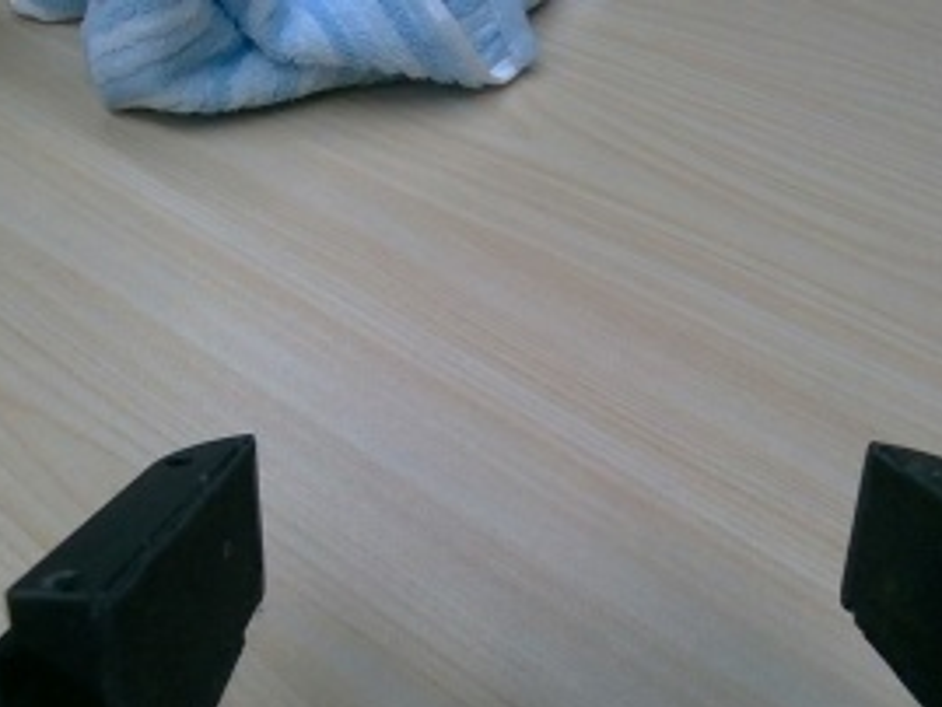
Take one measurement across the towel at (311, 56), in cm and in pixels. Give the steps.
Physical size ≈ 14.2 cm
Edges: (89, 56), (534, 56)
Size in the image = 534 − 89 = 445 px
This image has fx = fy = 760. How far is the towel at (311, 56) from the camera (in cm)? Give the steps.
Depth = focal length × physical size ÷ size in the image = 760 × 14.2 ÷ 445 = 24.3 cm
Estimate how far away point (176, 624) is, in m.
0.07
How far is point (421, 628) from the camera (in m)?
0.15
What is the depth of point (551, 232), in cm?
22.1
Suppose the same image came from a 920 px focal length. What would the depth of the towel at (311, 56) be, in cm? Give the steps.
Depth = focal length × physical size ÷ size in the image = 920 × 14.2 ÷ 445 = 29.4 cm
